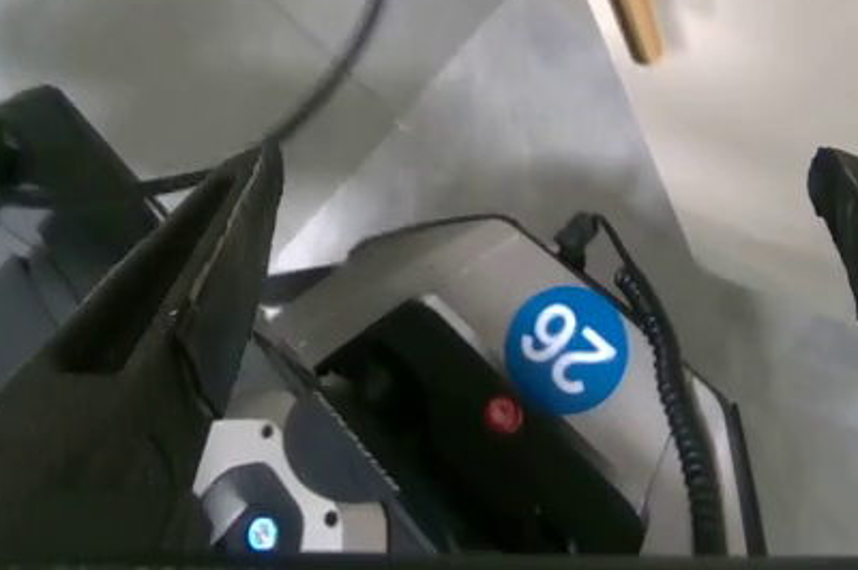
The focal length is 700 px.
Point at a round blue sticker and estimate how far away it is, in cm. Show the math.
Location: (567, 335)
Opposite edges: (566, 288), (566, 414)
Span in the image = 414 - 288 = 126 px
Real span ≈ 10.1 cm
Depth = focal length × real span / span in the image = 700 × 10.1 / 126 = 56.1 cm
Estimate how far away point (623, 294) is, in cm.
58.0
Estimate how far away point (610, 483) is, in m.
0.534
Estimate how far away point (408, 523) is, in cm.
37.1
